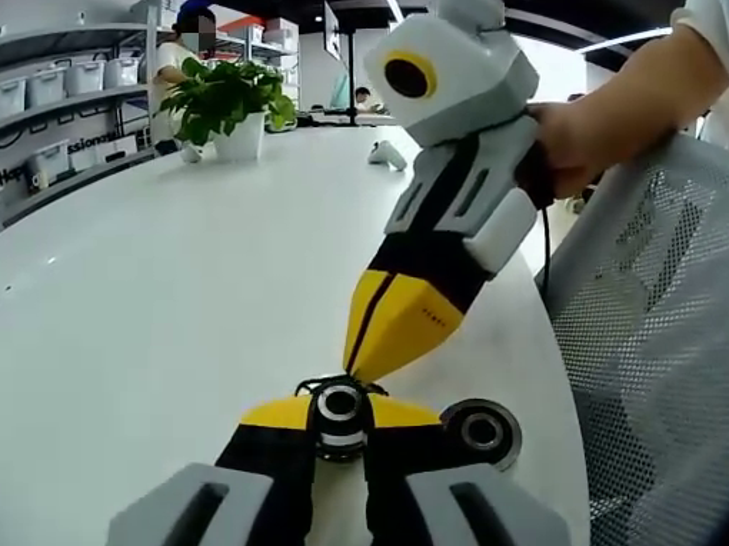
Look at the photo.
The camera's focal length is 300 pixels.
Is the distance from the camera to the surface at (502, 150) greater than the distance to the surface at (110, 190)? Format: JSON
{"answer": false}
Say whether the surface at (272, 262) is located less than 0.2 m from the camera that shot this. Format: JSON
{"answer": false}
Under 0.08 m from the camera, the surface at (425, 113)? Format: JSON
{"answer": false}
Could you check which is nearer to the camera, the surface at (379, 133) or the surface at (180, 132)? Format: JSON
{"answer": "surface at (180, 132)"}
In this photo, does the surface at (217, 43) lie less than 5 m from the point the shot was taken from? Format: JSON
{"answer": true}
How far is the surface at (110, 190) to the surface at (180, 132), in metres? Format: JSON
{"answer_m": 0.249}
